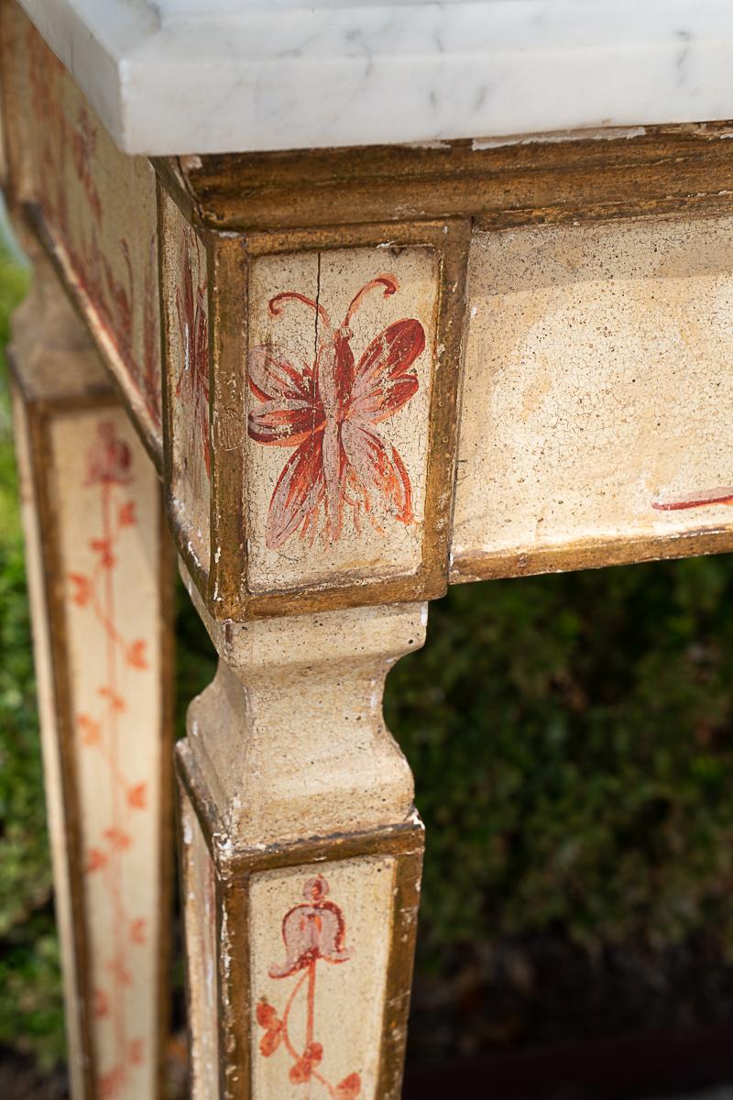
The recessed panel at pixel <337, 413> — how wide is it in reality? Roughly is fine. Looks like 6 centimeters.
Edge to edge, how wide is the carved corner block at pixel <311, 412>? Roughly is fine. Probably around 10 centimeters.
Tell me the distance between the carved corner block at pixel <311, 412> and the recessed panel at pixel <337, 413>. Roughly is fine. Estimated: 1 centimeter.
I need the length of the recessed panel at pixel <337, 413>. Roughly is fine. Approximately 11 centimeters.
